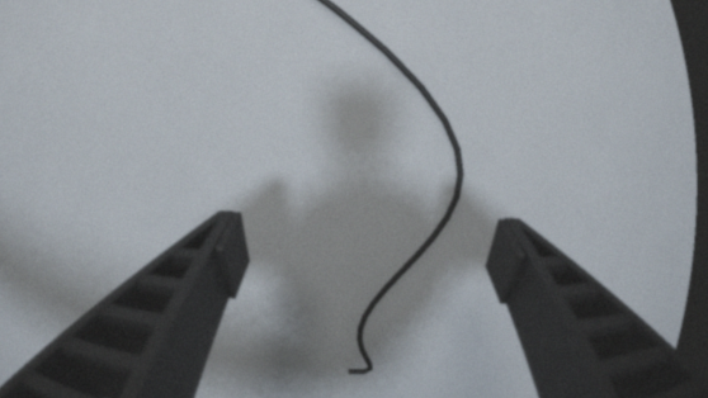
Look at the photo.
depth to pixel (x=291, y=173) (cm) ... 15.6
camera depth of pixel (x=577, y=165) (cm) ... 16.2
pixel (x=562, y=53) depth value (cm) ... 14.4
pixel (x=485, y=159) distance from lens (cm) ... 15.8
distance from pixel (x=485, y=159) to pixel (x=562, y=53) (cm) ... 6.9
